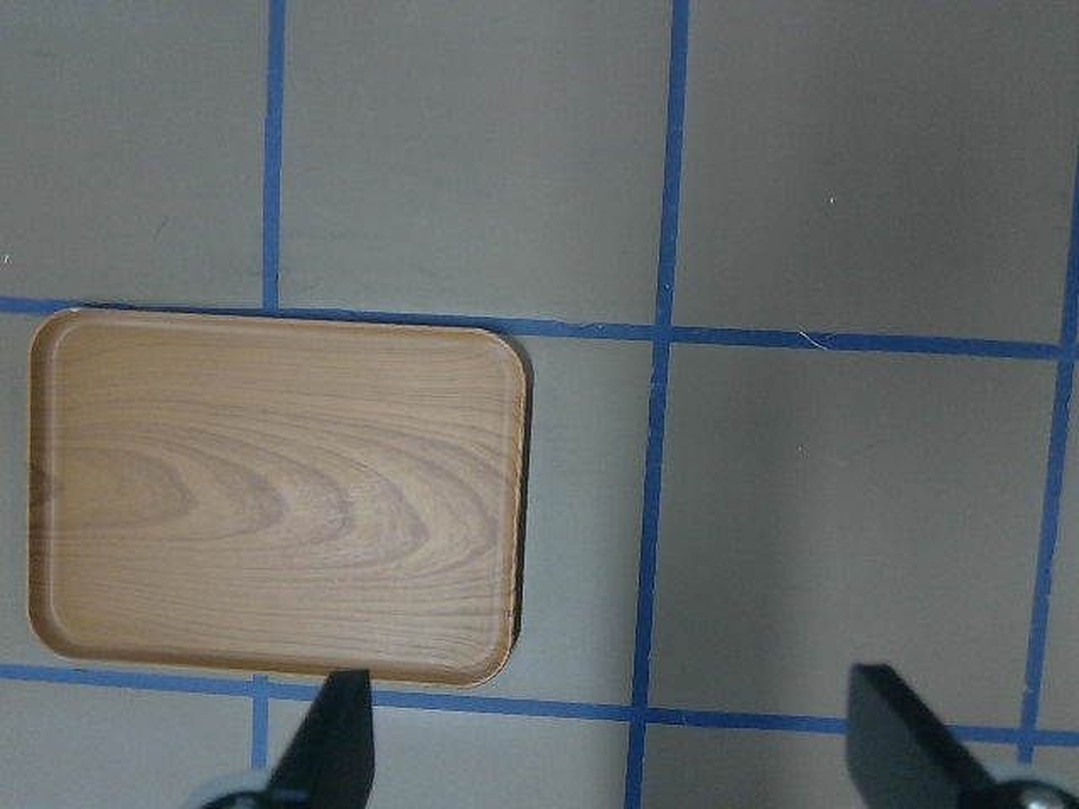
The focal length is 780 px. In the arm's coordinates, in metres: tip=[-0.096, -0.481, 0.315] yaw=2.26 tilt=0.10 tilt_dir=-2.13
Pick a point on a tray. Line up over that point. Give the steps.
Tray: at (267, 492)
Spot straight below the gripper: (585, 486)
Offset right in the image ~ -0.201 m
Offset up in the image ~ 0.000 m
Image right, in the arm's axes = (cos(yaw), sin(yaw)) = (cos(2.26), sin(2.26)) = (-0.636, 0.772)
Image up, in the arm's axes = (-sin(yaw), cos(yaw)) = (-0.772, -0.636)
Move = offset right * image right + offset up * image up = -0.201 * (-0.636, 0.772) + 0.000 * (-0.772, -0.636) = (0.128, -0.155) m
Target = tip + move = (-0.096, -0.481) + (0.128, -0.155) = (0.032, -0.636) m
Length of the move = sqrt(0.128**2 + (-0.155)**2) = 0.201 m
Lined up to begin with (within 0.02 m)? 0.201 >= 0.02, so no
